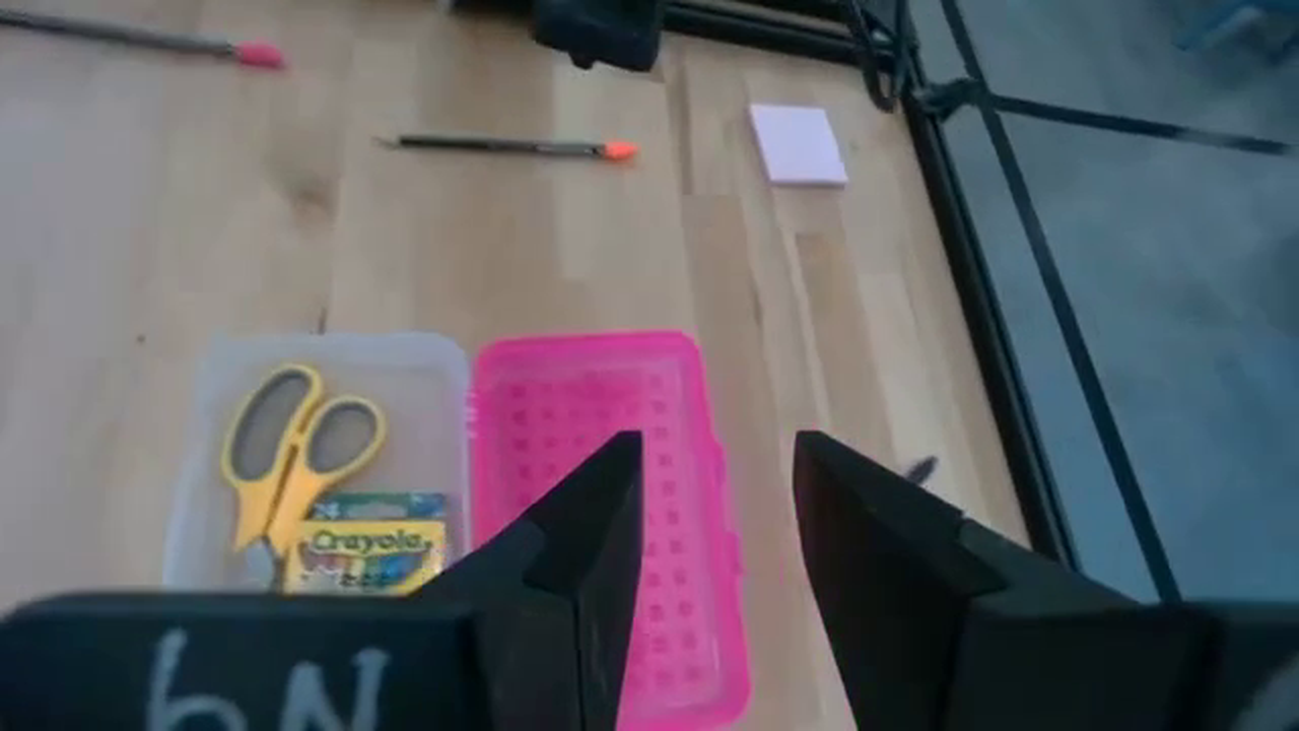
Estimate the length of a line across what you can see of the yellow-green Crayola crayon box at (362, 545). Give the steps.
Actual size ~ 6.9 cm
Edge pixels: (293, 545), (445, 545)
Apparent size = 445 - 293 = 152 px
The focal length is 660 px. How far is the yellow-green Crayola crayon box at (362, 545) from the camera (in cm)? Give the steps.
Depth = focal length * actual size / apparent size = 660 * 6.9 / 152 = 30.0 cm
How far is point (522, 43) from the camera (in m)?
0.51
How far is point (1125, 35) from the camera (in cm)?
275.0
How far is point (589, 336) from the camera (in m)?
0.39
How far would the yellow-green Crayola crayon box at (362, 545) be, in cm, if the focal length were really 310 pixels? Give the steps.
Depth = focal length * actual size / apparent size = 310 * 6.9 / 152 = 14.1 cm
